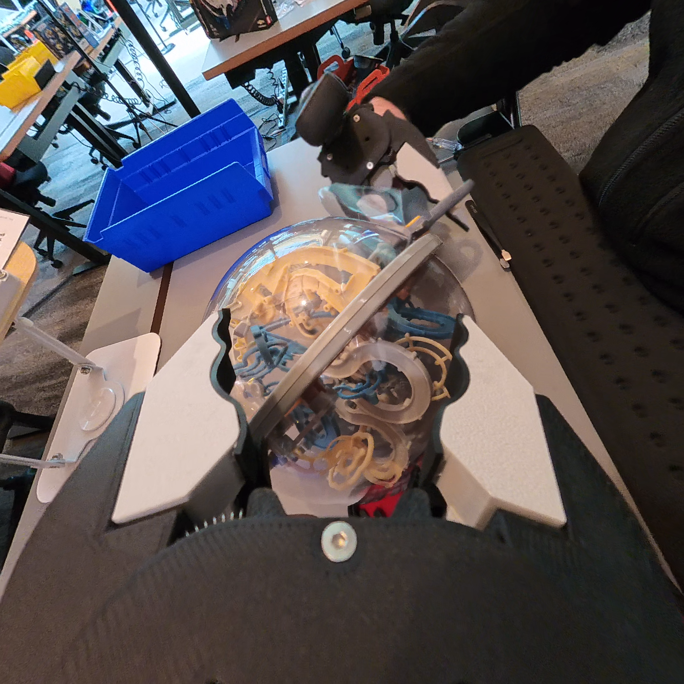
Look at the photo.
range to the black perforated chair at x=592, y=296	261 millimeters
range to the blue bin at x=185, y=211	444 millimeters
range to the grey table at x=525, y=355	276 millimeters
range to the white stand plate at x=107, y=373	448 millimeters
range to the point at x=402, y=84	322 millimeters
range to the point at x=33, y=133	1800 millimeters
